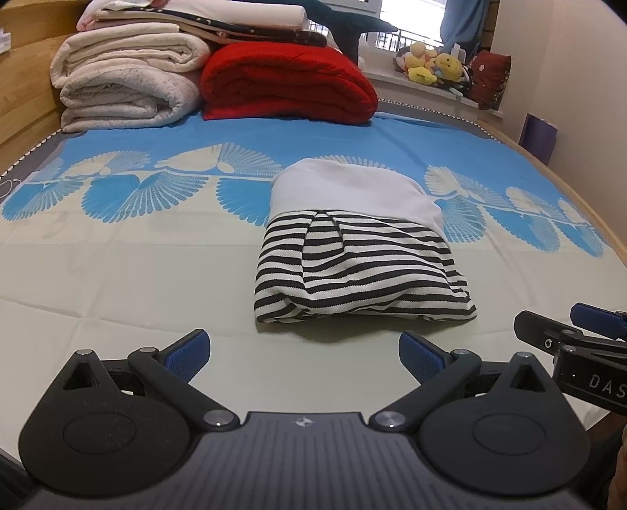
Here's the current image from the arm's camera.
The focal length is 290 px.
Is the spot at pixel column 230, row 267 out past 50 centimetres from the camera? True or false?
False
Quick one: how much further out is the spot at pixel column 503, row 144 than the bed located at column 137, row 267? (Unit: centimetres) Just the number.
77.2
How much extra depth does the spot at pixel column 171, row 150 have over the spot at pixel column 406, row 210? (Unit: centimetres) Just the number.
22.9
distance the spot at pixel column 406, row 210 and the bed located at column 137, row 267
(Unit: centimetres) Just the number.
37.5
